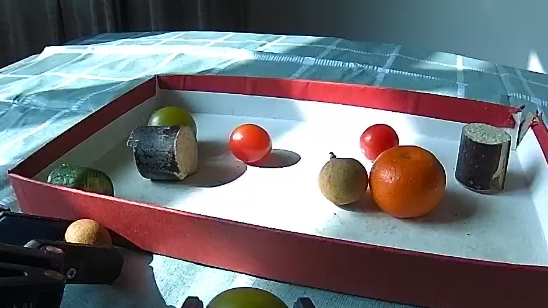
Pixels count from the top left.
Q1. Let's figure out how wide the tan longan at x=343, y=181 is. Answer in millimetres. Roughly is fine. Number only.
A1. 29

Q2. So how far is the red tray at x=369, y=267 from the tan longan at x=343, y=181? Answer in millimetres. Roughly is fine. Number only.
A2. 73

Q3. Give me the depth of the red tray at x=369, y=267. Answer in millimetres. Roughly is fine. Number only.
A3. 172

